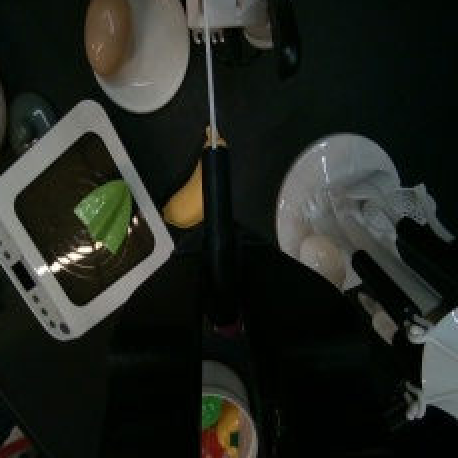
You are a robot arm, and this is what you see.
<question>If the yellow banana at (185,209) were slid straight toward the black handle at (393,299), would it move left or right across the image?</question>
<answer>Right</answer>
<question>Where would the black handle land, bottom or top, once the image is given a quarter-turn clockwise?</question>
<answer>Bottom</answer>
<question>If you index the photo as a matrix with rows counted from the top, does the yellow banana sit in a later row than the black handle?</question>
<answer>No</answer>
